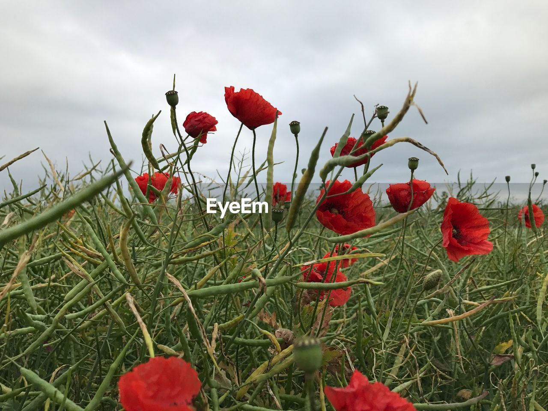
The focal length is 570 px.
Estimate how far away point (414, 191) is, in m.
0.52
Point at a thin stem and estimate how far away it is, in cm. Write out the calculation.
Pixel: (231, 162)
Endpoints: (223, 203), (242, 123)
Apparent span = √((242 − 223)² + (203 − 123)²) = 82 px
Physical span ≈ 7.9 cm
Depth = focal length × physical span ÷ apparent span = 570 × 7.9 ÷ 82 = 54.9 cm
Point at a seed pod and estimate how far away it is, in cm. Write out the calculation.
Pixel: (304, 184)
Endpoints: (287, 230), (326, 127)
Apparent span = √((326 − 287)² + (230 − 127)²) = 110 px
Physical span ≈ 7.3 cm
Depth = focal length × physical span ÷ apparent span = 570 × 7.3 ÷ 110 = 37.8 cm
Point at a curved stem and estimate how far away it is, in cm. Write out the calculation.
Pixel: (256, 185)
Endpoints: (252, 130), (265, 254)
Apparent span = √((265 − 252)² + (254 − 130)²) = 125 px
Physical span ≈ 12.1 cm
Depth = focal length × physical span ÷ apparent span = 570 × 12.1 ÷ 125 = 55.2 cm
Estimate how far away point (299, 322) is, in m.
0.51
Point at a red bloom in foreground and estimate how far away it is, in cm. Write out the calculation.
Pixel: (464, 230)
Endpoints: (451, 197), (472, 254)
Apparent span = √((472 − 451)² + (254 − 197)²) = 61 px
Physical span ≈ 6.0 cm
Depth = focal length × physical span ÷ apparent span = 570 × 6.0 ÷ 61 = 56.1 cm
